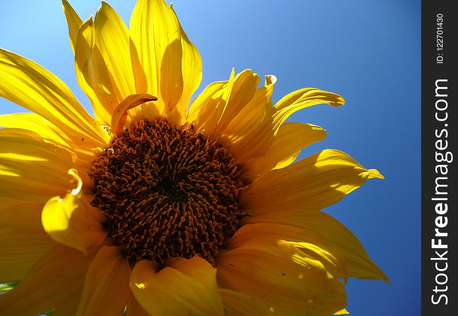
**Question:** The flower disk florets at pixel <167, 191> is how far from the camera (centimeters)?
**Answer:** Around 30.3 cm.

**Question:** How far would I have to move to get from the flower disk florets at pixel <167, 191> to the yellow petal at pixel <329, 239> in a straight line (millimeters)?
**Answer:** Roughly 81 mm in a straight line.

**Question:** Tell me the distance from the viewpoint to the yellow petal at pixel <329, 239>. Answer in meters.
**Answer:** The yellow petal at pixel <329, 239> sits about 0.298 m away.

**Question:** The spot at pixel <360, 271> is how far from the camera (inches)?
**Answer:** The depth is 11.6 in.

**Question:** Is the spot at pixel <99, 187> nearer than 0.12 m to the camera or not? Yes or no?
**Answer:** no

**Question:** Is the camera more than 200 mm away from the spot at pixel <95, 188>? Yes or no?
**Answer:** yes

